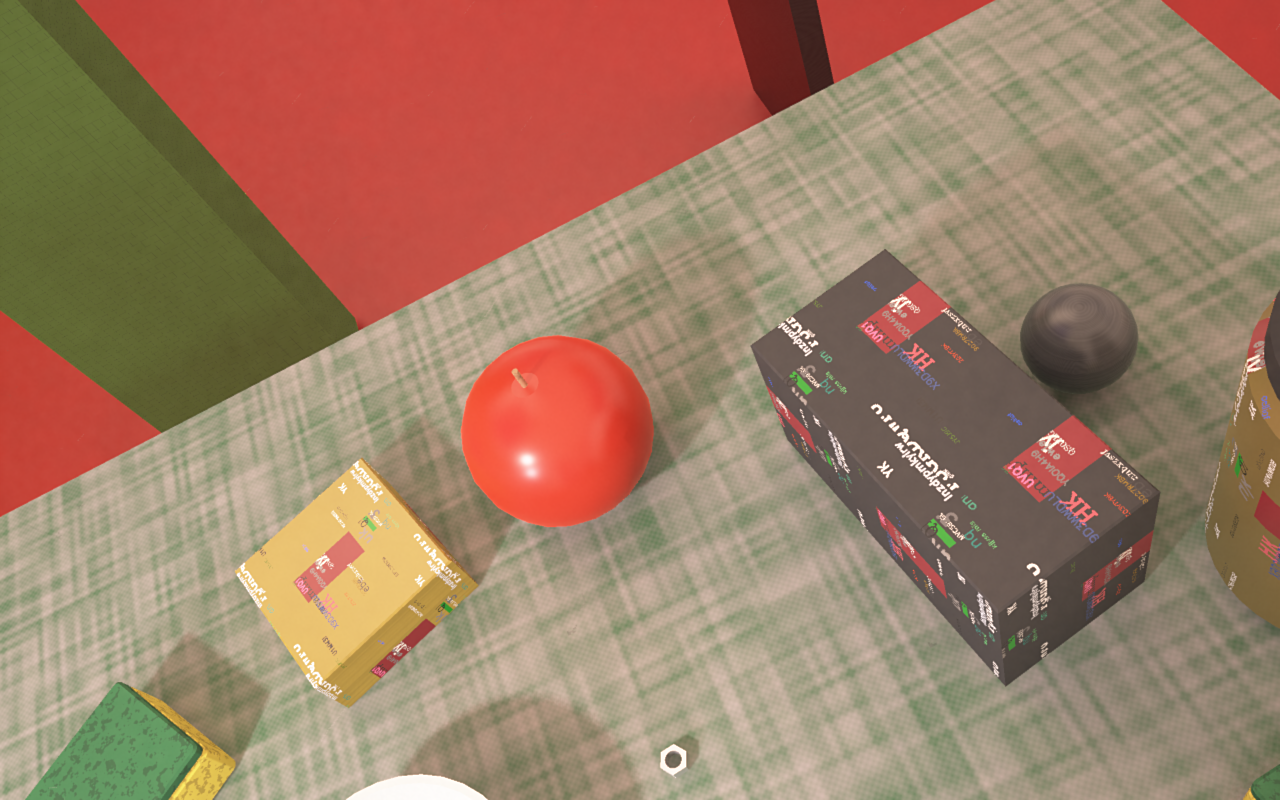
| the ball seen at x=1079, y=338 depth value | 16.4 in |
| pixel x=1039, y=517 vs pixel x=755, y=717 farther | pixel x=755, y=717 |
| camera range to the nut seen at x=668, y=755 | 16.5 in |
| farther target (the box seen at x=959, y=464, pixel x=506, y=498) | pixel x=506, y=498 |
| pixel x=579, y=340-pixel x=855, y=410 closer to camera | pixel x=855, y=410 |
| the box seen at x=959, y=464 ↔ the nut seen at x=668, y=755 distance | 6.1 in |
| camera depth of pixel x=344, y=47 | 80.1 in |
